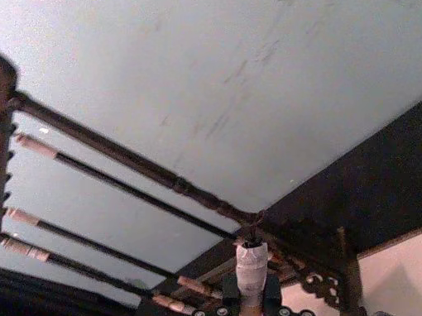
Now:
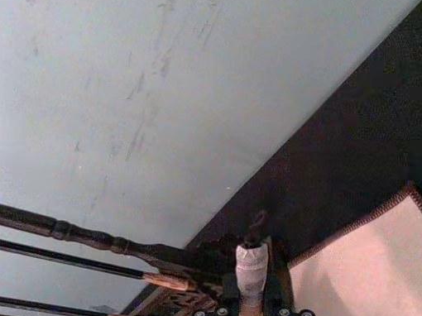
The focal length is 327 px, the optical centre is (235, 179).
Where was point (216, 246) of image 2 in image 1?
[297, 225]
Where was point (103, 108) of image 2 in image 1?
[199, 88]
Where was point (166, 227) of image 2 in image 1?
hidden
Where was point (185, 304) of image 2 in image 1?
hidden
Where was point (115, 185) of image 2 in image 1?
[187, 162]
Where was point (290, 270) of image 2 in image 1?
[360, 260]
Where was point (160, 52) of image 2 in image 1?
[267, 42]
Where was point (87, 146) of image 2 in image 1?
[173, 121]
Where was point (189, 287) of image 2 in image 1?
[272, 259]
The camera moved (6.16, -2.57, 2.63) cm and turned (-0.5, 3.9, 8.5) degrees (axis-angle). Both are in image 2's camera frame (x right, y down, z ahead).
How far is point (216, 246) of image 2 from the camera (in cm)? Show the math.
In image 1: (297, 225)
Lens distortion: small
Without the rotation = (297, 225) rotated by (0.5, -3.9, -8.5) degrees = (280, 214)
Parallax in x = 280 - 216 = 64 px
Pixels from centre = 280 - 235 = 45 px
Depth = (focal length * move right - pixels from centre * move ahead) / parallax = (327 * 6.16 - 45 * 2.63) / 64 = (2014.32 - 118.35) / 64 = 1895.97 / 64 = 29.6 cm
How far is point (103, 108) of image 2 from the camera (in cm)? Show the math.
In image 1: (199, 88)
Lens distortion: small
Without the rotation = (199, 88) rotated by (0.5, -3.9, -8.5) degrees = (163, 92)
Parallax in x = 163 - 103 = 60 px
Pixels from centre = 163 - 235 = -72 px
Depth = (focal length * move right - pixels from centre * move ahead) / parallax = (327 * 6.16 - (-72) * 2.63) / 60 = (2014.32 - (-189.36)) / 60 = 2203.68 / 60 = 36.7 cm
